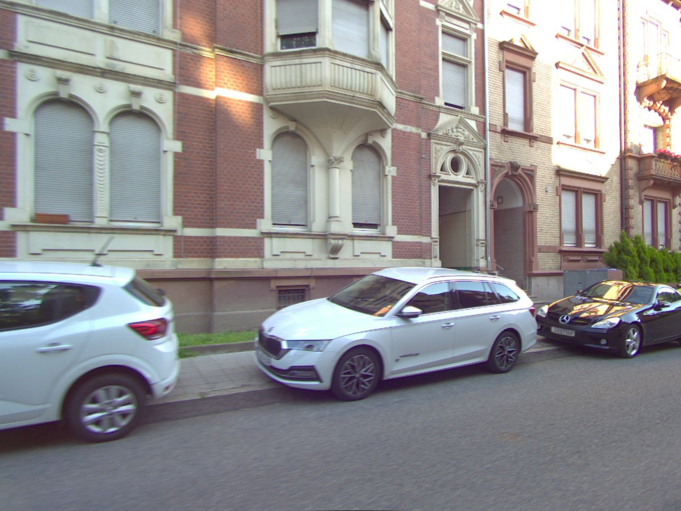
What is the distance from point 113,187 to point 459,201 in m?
10.0

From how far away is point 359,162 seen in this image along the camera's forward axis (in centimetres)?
1107

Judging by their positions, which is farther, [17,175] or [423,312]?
[17,175]

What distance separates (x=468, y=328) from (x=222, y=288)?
17.7ft

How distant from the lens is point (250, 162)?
9.49 meters

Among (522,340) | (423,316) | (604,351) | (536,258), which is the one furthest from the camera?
(536,258)

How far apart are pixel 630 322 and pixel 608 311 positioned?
1.40ft

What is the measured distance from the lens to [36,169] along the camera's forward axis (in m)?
8.07

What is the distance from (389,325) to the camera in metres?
5.25

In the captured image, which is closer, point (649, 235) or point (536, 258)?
point (536, 258)

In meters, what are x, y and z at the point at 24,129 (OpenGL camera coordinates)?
(-5.72, 2.20, -7.88)

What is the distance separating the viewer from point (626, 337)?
289 inches

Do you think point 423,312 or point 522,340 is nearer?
point 423,312

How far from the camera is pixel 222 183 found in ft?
30.2

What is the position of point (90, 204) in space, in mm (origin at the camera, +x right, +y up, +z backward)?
(-4899, 963, -8470)

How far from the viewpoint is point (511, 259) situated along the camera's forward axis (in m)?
14.9

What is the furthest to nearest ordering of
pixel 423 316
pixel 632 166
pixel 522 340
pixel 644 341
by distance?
pixel 632 166
pixel 644 341
pixel 522 340
pixel 423 316

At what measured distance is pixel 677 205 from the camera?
19.3m

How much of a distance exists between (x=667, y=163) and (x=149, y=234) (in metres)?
21.3

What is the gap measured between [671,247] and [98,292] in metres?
22.4

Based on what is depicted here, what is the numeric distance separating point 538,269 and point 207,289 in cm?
1107

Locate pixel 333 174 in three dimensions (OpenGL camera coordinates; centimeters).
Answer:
(-18, 191, -1028)

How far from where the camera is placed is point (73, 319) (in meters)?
3.78
